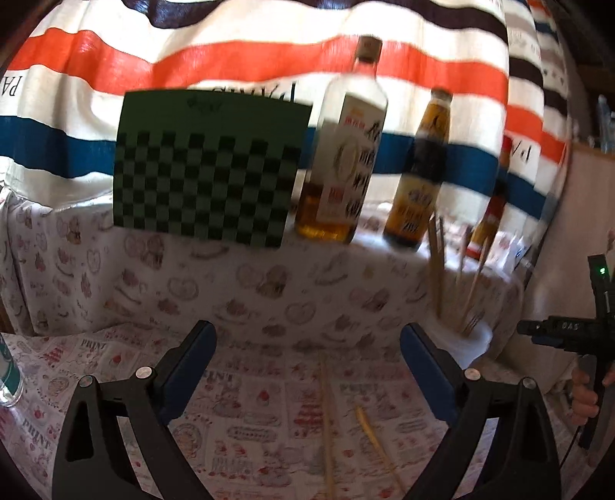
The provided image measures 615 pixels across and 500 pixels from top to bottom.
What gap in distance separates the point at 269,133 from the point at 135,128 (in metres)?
0.121

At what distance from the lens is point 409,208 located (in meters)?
0.286

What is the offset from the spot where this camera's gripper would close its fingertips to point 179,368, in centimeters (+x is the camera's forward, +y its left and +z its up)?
(-6.1, 4.5, -0.6)

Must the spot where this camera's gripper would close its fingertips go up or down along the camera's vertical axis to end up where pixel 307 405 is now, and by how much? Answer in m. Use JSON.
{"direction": "down", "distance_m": 0.122}

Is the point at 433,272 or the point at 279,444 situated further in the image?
the point at 433,272

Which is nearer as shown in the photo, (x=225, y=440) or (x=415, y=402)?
(x=225, y=440)

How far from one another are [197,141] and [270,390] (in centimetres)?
25.0

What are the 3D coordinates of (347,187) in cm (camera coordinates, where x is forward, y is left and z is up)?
(23.7, -4.3, 7.3)

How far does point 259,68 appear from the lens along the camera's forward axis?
23.1 centimetres

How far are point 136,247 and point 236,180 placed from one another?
13.4cm

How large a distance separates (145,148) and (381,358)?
376 mm

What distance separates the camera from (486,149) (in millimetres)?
219

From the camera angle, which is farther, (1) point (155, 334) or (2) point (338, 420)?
(1) point (155, 334)

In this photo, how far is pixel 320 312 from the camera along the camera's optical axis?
27.3 cm

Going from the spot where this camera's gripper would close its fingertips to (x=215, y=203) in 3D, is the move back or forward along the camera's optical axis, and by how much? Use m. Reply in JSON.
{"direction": "forward", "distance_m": 0.055}

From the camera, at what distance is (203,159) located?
0.167 m

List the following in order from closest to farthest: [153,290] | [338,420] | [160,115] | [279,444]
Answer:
[160,115]
[279,444]
[338,420]
[153,290]

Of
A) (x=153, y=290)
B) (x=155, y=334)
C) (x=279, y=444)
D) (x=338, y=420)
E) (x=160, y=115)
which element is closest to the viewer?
(x=160, y=115)

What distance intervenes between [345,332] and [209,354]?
22.7cm

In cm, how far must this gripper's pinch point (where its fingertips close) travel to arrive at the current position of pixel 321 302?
13.9

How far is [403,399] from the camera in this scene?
23.5cm

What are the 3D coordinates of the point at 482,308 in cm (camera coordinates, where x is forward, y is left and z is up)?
(34.5, -33.1, -9.7)

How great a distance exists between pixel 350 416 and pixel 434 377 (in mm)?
185

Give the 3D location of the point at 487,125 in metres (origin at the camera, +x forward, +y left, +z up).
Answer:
(0.206, -0.243, 0.175)

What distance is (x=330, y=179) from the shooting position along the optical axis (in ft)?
0.743

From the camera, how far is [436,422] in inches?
7.87

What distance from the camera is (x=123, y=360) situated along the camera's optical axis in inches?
7.41
